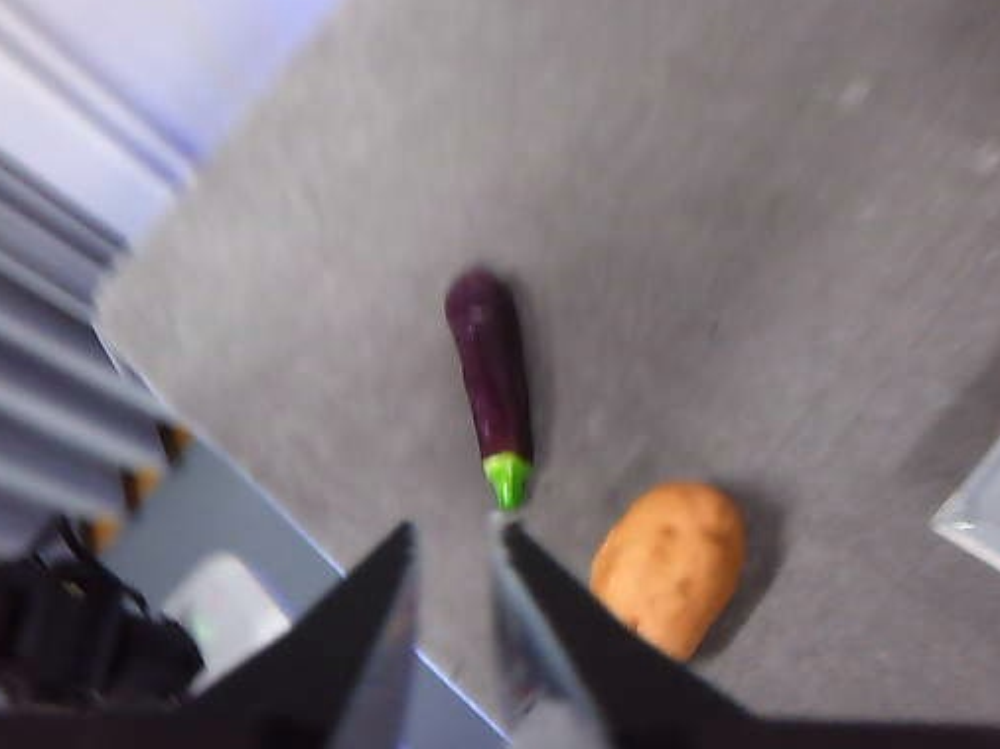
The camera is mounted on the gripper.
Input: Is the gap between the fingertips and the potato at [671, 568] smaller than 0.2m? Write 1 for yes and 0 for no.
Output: 0
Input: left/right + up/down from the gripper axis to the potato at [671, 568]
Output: right 0.095m, down 0.161m
